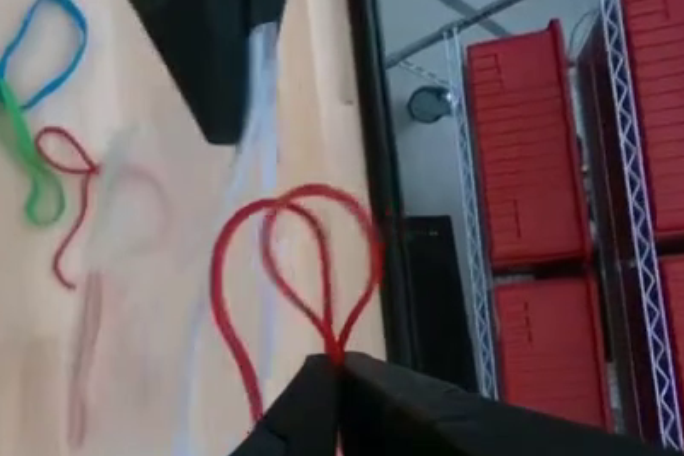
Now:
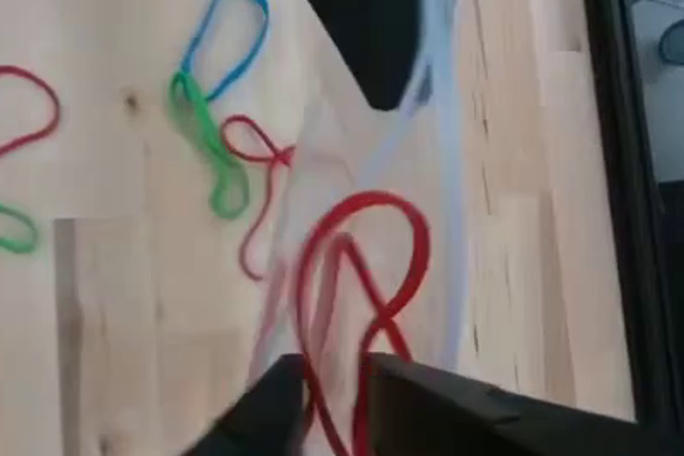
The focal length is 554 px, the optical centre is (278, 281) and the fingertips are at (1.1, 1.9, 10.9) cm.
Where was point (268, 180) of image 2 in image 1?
[84, 191]
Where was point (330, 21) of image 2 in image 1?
[164, 47]
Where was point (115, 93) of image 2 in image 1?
out of view
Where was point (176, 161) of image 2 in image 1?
out of view
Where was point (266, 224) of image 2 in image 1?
[81, 234]
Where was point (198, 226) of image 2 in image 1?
[11, 232]
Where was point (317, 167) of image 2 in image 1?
[133, 182]
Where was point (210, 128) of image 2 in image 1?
[25, 137]
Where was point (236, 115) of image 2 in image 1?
[52, 126]
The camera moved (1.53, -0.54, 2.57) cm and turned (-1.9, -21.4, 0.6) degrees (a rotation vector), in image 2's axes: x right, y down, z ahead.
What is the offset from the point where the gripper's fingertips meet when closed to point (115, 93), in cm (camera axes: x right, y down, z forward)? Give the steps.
Same point in image 1: out of view, so can't triangulate
Depth by eye ≈ 26.9 cm
Right of the camera = (x - centre x) × depth / focal length = (115 - 278) × 26.9 / 554 = -7.9 cm
Down from the camera = (y - centre y) × depth / focal length = (93 - 281) × 26.9 / 554 = -9.1 cm
Offset = (right, down, depth) - fingertips = (-7.9, -9.1, 26.9) - (1.1, 1.9, 10.9) = (-9.0, -11.0, 16.0) cm
Between the fingers? no
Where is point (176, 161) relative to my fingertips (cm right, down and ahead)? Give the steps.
Same point in image 1: out of view, so can't triangulate
Depth by eye ≈ 27.6 cm
Right of the camera = (x - centre x) × depth / focal length = (176 - 278) × 27.6 / 554 = -5.1 cm
Down from the camera = (y - centre y) × depth / focal length = (161 - 281) × 27.6 / 554 = -6.0 cm
Offset = (right, down, depth) - fingertips = (-5.1, -6.0, 27.6) - (1.1, 1.9, 10.9) = (-6.2, -7.9, 16.7) cm
Between the fingers? no
